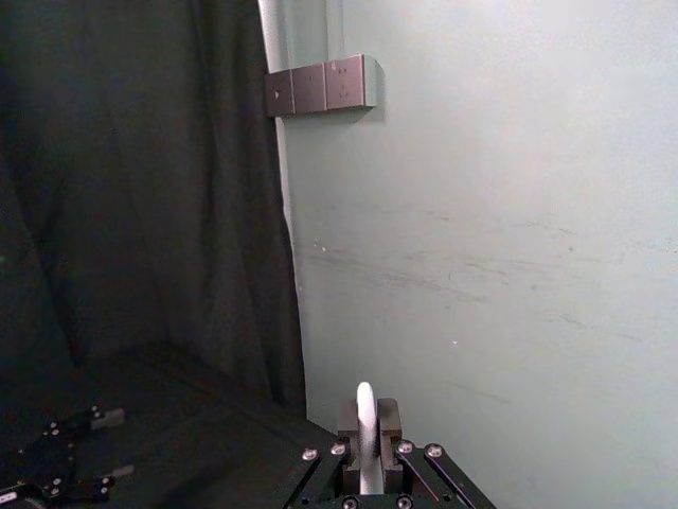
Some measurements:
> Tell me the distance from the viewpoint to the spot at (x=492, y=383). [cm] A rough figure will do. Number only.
76
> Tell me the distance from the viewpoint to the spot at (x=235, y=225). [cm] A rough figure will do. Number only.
96
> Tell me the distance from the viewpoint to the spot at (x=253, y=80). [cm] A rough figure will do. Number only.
89
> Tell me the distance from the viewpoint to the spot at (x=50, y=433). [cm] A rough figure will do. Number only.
45
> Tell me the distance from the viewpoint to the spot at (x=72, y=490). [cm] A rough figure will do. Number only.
41
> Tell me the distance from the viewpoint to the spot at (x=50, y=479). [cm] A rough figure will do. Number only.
41
